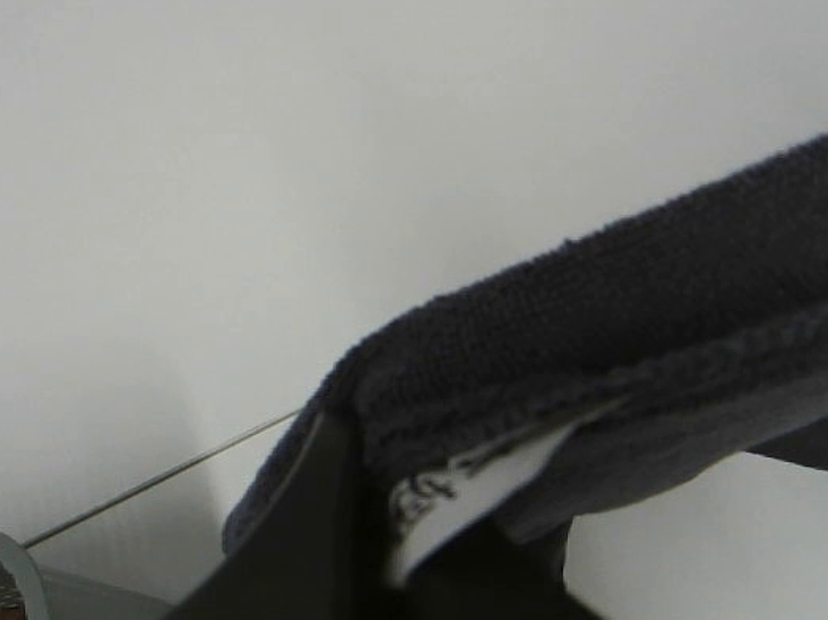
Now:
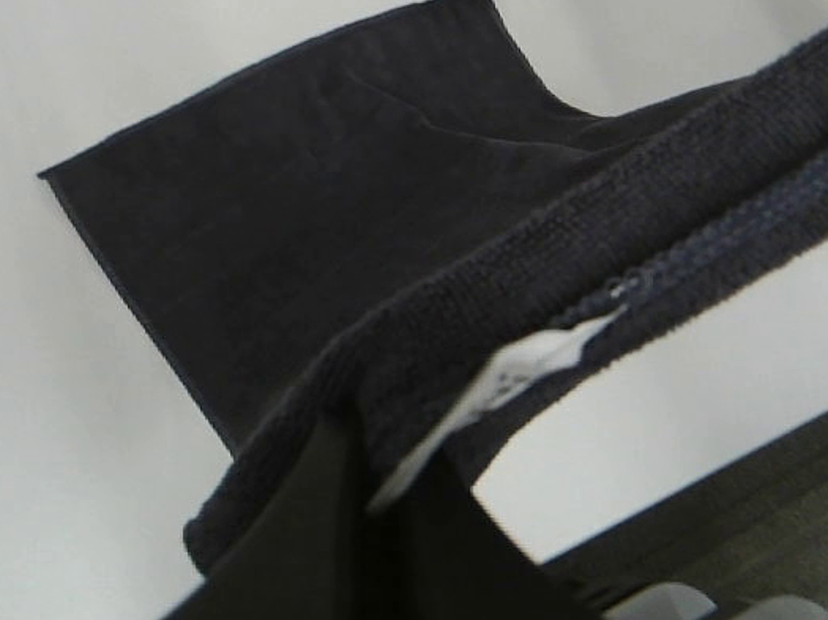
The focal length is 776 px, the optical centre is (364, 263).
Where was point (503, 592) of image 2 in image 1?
on the gripper
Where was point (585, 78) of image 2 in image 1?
out of view
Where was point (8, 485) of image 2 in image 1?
out of view
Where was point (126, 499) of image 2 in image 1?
out of view
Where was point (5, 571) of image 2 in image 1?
out of view
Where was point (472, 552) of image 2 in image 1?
on the gripper
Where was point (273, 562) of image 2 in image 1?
on the gripper
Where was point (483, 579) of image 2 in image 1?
on the gripper
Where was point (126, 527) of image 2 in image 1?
out of view
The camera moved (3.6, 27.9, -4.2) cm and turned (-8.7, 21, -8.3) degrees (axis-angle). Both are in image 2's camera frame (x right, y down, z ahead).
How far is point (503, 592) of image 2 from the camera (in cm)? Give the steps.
Match in image 1: it moves with the camera, so can't triangulate
Depth by eye: about 7.1 cm
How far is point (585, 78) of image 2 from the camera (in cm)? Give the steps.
Match in image 1: out of view, so can't triangulate
Depth by eye: about 55.0 cm
